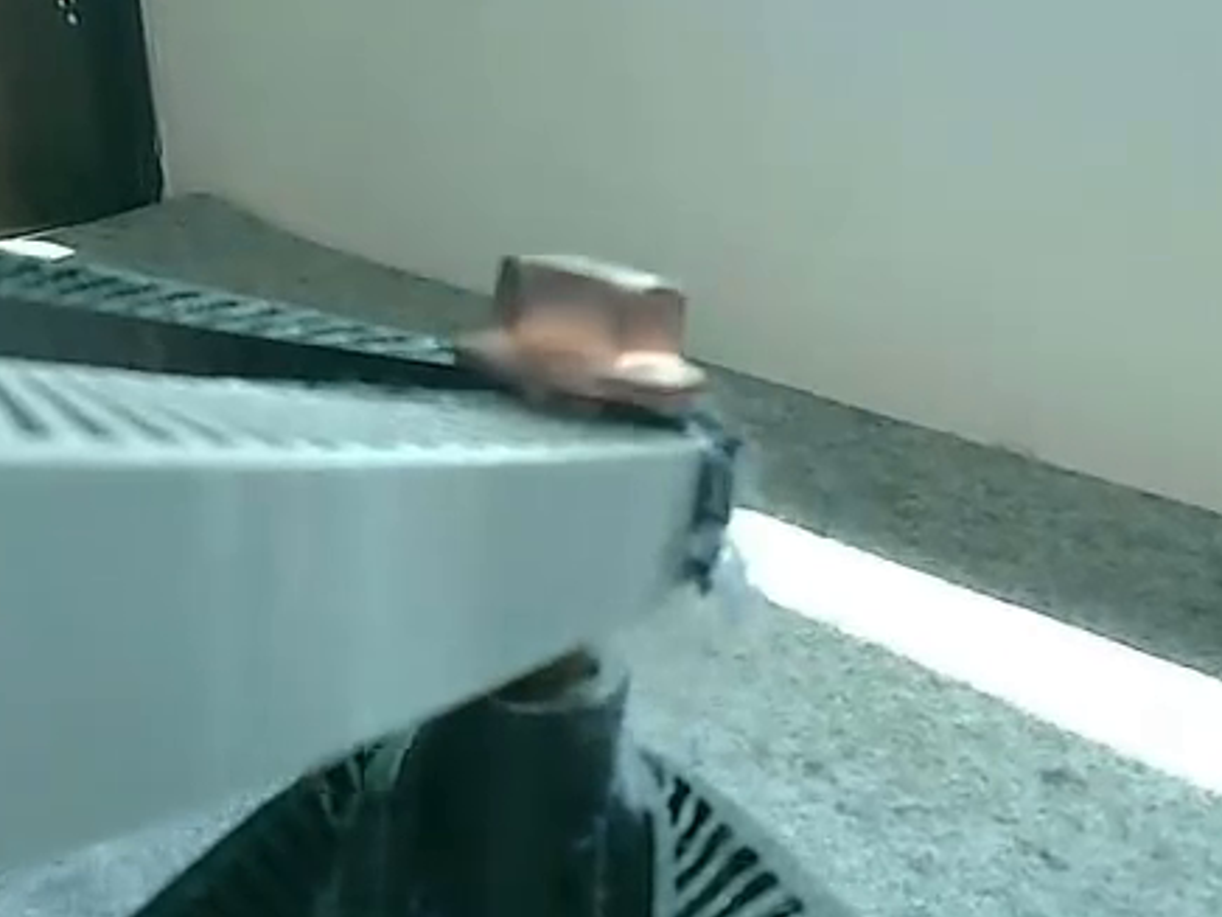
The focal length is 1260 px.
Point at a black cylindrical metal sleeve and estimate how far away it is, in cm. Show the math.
Pixel: (503, 792)
Opposite edges: (407, 843), (599, 866)
Span in pixels = √((599 - 407)² + (866 - 843)²) = 193 px
True span ≈ 1.8 cm
Distance = focal length · true span / span in pixels = 1260 · 1.8 / 193 = 11.8 cm
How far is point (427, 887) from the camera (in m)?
0.117
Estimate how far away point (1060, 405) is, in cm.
47.4
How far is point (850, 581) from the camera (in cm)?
40.5
